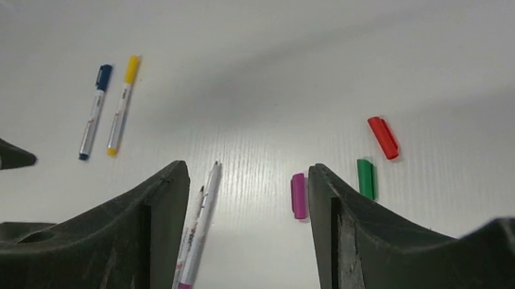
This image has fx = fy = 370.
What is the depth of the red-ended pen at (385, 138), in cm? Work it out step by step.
True span ~ 4.2 cm
Opposite edges: (374, 116), (395, 157)
Span in pixels = sqrt((395 - 374)**2 + (157 - 116)**2) = 46 px
Distance = focal length * true span / span in pixels = 370 * 4.2 / 46 = 33.8 cm
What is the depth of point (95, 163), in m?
0.471
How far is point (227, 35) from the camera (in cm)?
46.6
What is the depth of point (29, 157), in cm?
33.1
